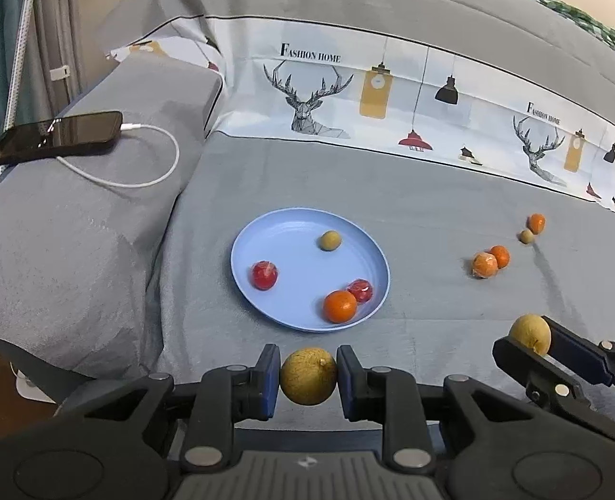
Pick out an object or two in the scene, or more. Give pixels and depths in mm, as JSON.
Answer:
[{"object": "blue plate", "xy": [272, 239], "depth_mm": 474}, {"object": "phone", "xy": [57, 136], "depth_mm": 297}, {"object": "yellow-brown lemon", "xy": [309, 377], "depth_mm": 119}, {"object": "small olive fruit", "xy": [525, 235], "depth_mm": 573}, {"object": "grey pillow", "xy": [62, 216], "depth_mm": 257}]

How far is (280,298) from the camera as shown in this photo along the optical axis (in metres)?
0.415

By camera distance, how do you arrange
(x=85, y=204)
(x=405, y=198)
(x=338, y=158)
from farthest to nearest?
(x=338, y=158) > (x=405, y=198) > (x=85, y=204)

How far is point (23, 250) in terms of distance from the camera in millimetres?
219

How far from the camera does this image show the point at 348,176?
2.038ft

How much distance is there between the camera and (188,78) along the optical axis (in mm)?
488

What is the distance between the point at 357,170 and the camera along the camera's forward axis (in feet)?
2.094

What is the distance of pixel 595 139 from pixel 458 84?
1.616 feet

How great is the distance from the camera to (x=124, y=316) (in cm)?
28.2

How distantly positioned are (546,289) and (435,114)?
46.5cm

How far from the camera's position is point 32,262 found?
219 mm

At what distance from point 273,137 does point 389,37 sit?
33.5 centimetres

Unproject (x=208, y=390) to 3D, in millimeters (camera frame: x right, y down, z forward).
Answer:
(-26, 36, 85)

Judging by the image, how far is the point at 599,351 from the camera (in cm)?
12.9

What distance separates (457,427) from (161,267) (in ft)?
1.200

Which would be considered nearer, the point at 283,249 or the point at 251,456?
the point at 251,456

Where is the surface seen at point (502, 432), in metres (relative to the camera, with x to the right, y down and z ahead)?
(0.042, 0.038, 0.060)

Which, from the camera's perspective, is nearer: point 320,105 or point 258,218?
point 258,218
